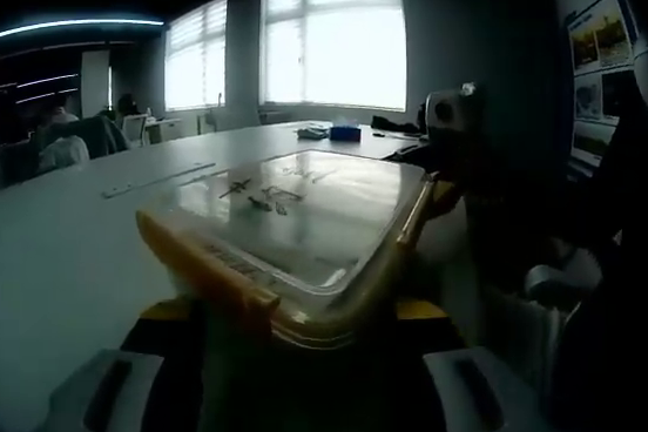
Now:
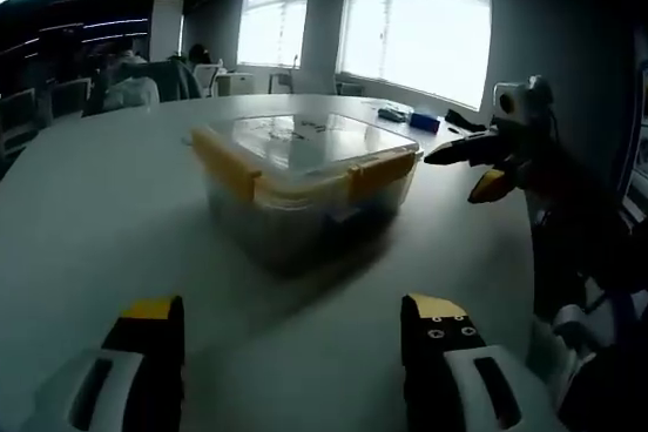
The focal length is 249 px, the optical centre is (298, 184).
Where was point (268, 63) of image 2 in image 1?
[194, 106]
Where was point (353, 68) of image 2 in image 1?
[276, 97]
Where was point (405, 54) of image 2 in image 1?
[325, 73]
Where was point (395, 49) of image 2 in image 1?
[314, 70]
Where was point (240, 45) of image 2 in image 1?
[166, 90]
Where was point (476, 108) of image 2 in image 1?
[402, 109]
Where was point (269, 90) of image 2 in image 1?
[198, 132]
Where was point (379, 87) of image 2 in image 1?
[304, 110]
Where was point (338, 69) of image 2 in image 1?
[262, 100]
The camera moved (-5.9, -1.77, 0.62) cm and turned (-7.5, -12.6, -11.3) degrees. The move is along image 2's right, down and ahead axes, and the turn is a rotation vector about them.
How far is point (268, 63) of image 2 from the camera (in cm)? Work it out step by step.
Match in image 1: (194, 106)
Lens distortion: too large to triangulate
Depth ~ 367.9 cm
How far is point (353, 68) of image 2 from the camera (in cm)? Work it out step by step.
Match in image 1: (276, 97)
Lens distortion: too large to triangulate
Depth ~ 266.5 cm
